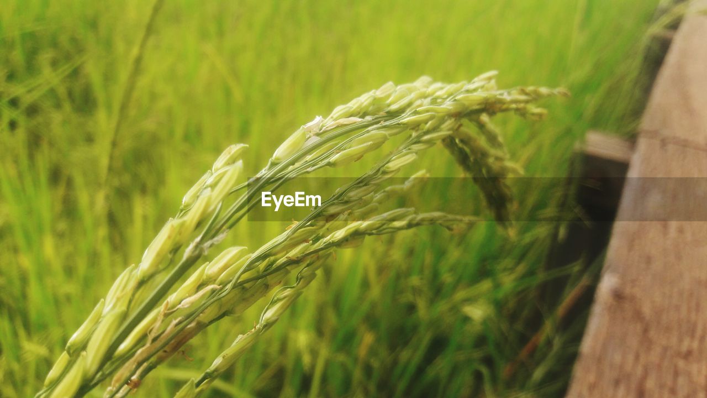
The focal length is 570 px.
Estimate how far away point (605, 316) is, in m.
0.25
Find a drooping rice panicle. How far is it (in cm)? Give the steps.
Position in the image: (327, 228)
Opposite edges: (37, 394), (560, 90)
Apparent size = sqrt((560 - 37)**2 + (394 - 90)**2) = 605 px
Physical size ~ 18.0 cm
Depth = focal length * physical size / apparent size = 570 * 18.0 / 605 = 17.0 cm
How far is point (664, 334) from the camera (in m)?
0.25
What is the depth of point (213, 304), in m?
0.16
